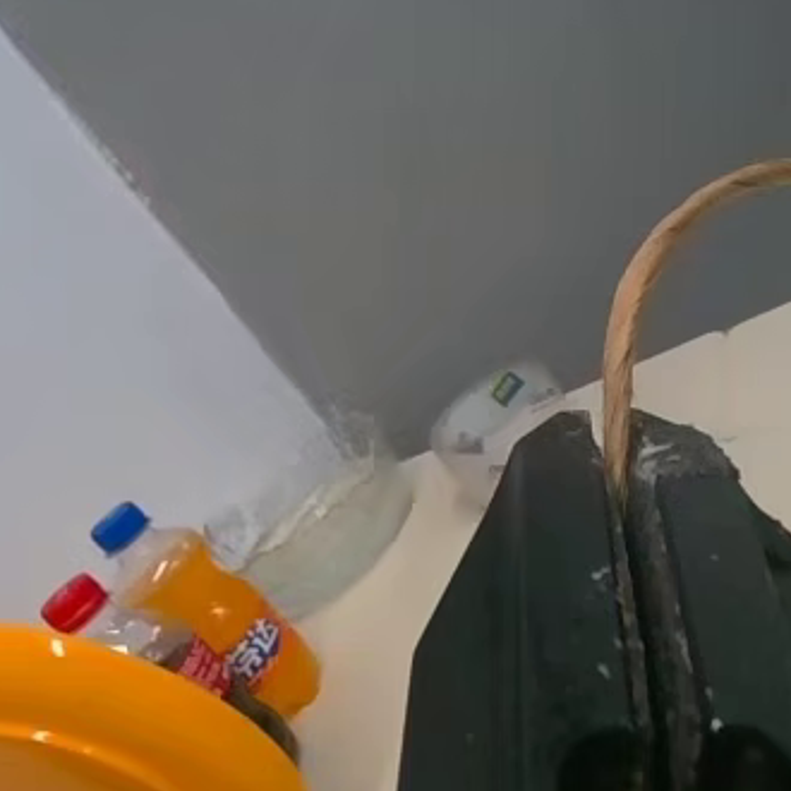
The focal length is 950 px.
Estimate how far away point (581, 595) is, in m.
0.07
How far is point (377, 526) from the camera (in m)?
0.66
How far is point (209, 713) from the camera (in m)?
0.35
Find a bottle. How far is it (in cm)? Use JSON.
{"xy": [173, 578], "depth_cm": 50.9}
